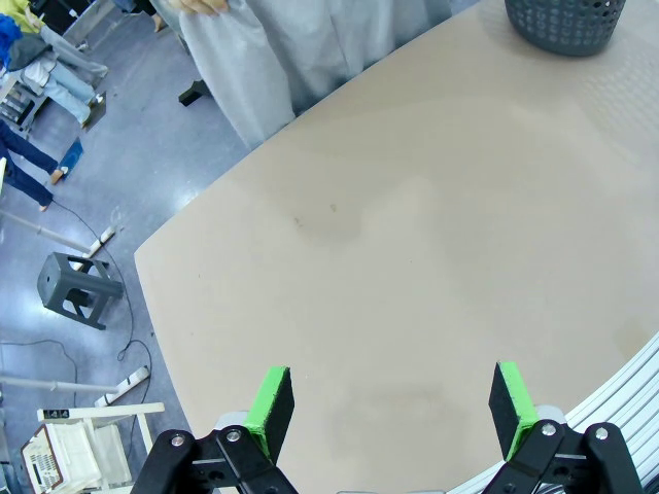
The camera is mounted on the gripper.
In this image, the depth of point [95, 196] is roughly 221.0 centimeters.
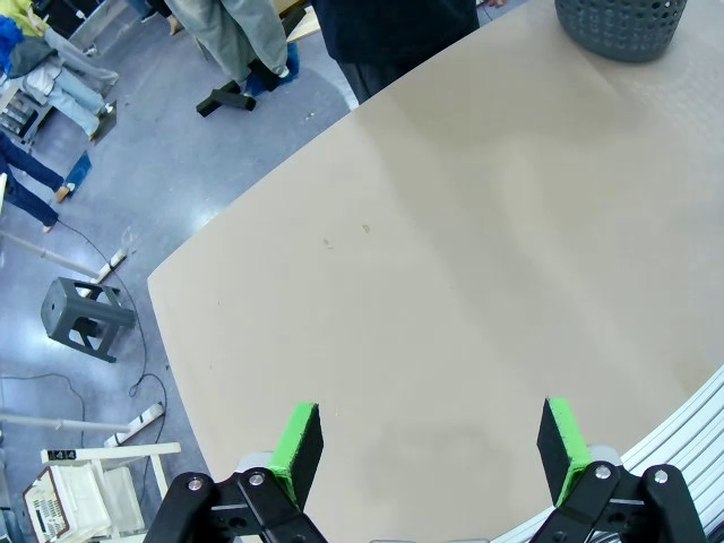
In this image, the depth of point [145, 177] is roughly 213.9 centimeters.
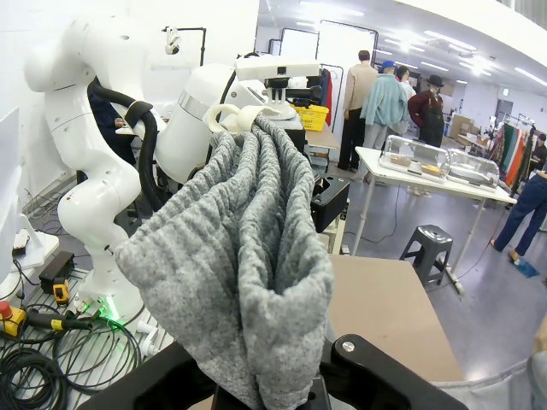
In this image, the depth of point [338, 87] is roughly 394.9 centimeters.
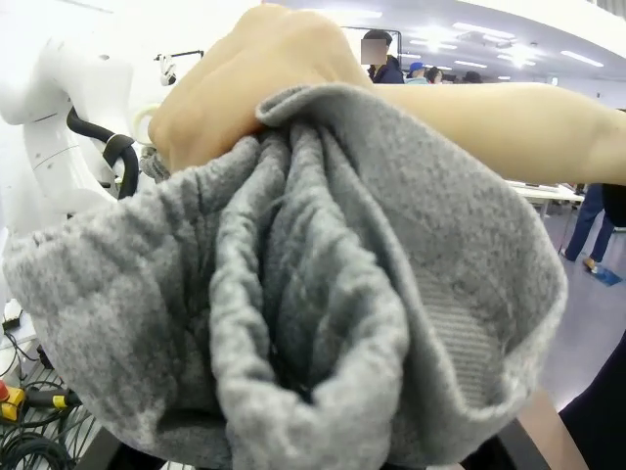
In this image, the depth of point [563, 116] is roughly 21.9 centimeters.
